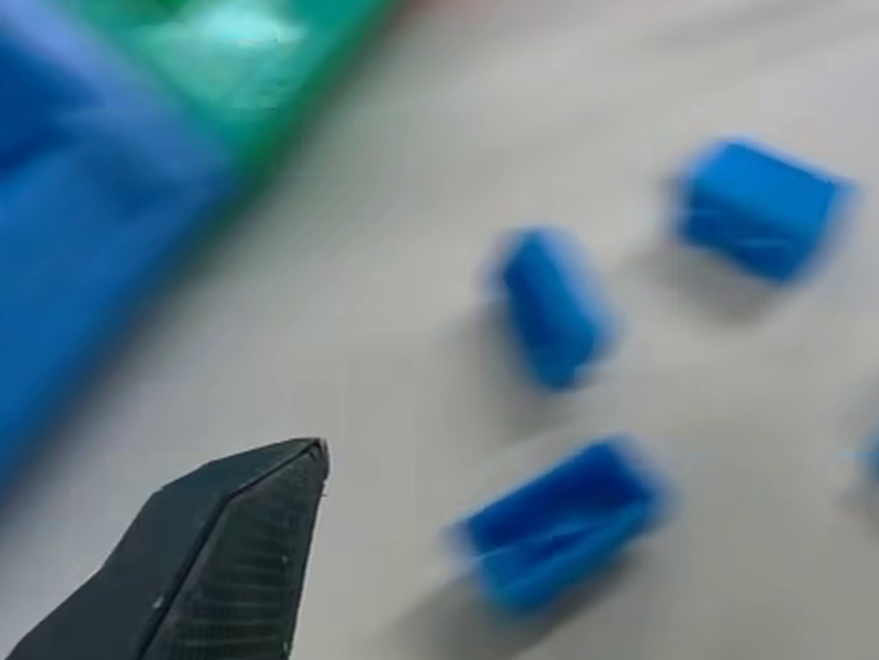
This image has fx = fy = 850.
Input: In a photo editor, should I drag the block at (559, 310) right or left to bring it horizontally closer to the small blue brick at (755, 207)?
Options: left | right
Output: right
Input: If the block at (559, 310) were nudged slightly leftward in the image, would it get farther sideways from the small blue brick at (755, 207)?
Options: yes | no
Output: yes
